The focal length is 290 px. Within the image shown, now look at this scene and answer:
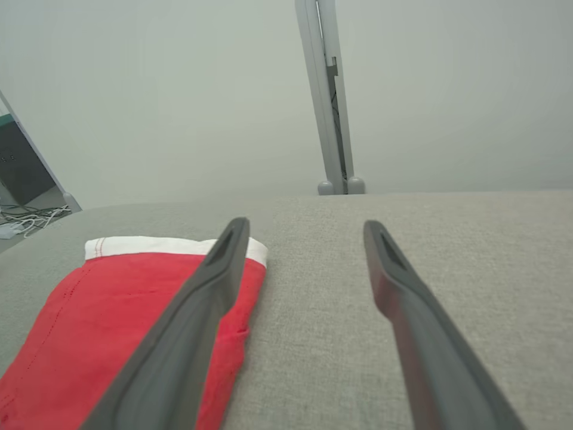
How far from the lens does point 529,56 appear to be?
0.434 m

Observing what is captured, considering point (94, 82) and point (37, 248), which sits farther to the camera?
point (94, 82)

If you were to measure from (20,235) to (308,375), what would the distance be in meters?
1.852

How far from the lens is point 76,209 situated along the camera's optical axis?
1.110m

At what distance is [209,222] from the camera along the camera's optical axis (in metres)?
0.396

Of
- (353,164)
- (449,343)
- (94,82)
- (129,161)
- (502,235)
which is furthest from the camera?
(129,161)

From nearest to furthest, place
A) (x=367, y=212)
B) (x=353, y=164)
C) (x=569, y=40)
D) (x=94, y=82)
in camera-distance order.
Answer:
(x=367, y=212) < (x=569, y=40) < (x=353, y=164) < (x=94, y=82)

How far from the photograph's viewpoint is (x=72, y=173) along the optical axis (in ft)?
3.297

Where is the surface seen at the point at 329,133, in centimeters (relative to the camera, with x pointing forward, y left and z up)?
(62.3, -9.2, 17.7)

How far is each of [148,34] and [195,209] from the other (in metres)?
0.459

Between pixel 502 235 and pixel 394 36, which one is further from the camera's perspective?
pixel 394 36

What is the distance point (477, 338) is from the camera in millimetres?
173

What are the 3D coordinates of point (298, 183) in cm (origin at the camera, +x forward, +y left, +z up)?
(70.8, -2.9, 7.8)

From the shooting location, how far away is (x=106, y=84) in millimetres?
755

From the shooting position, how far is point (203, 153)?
2.504ft

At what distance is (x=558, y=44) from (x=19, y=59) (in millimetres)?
1244

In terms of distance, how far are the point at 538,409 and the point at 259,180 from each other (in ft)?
2.198

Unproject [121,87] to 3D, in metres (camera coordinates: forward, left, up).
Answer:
(0.743, 0.410, 0.318)

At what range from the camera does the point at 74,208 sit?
1.111 metres

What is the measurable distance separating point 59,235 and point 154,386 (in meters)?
0.554

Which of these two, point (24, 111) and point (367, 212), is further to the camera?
point (24, 111)

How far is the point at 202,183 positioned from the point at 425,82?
0.594 metres

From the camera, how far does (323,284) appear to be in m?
0.244
